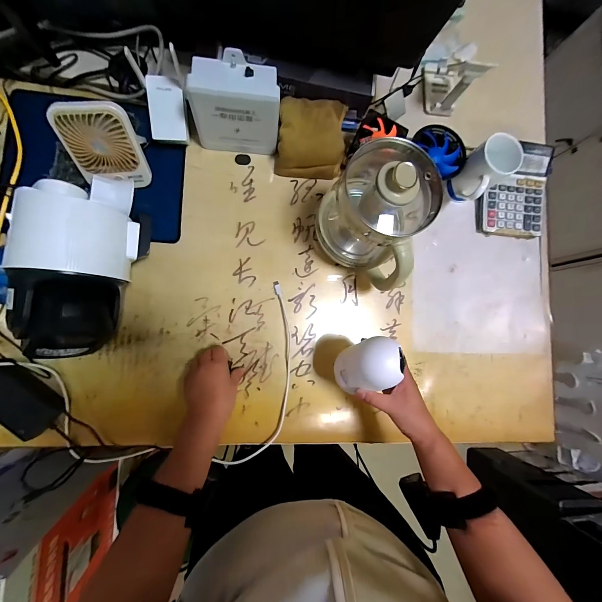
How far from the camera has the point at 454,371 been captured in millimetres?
542

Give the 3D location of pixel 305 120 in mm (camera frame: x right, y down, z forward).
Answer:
(8, -319, 491)

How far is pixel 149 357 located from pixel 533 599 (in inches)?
21.87

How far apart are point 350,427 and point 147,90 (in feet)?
2.155

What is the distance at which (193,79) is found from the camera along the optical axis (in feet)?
1.286

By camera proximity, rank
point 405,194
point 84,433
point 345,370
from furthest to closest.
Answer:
point 84,433 > point 345,370 > point 405,194

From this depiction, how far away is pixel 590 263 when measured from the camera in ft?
3.632

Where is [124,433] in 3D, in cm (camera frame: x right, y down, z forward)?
(-28.6, 21.5, 45.2)

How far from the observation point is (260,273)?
0.506 m

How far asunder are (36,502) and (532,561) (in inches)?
31.28

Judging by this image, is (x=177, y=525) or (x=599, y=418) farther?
(x=599, y=418)

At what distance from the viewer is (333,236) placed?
0.486 meters

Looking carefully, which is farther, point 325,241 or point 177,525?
point 325,241

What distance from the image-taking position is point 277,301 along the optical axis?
0.504m

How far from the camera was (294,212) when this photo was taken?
527 mm

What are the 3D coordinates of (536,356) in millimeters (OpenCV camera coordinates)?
(478, 113, 564)

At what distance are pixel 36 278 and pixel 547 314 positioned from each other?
85.6 centimetres

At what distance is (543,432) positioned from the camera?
21.55 inches

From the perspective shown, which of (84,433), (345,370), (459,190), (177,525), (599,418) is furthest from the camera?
(599,418)

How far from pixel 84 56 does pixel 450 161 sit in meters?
0.677

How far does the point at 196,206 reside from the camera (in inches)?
19.67

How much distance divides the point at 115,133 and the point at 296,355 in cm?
44.0

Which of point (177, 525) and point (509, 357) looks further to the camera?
point (509, 357)
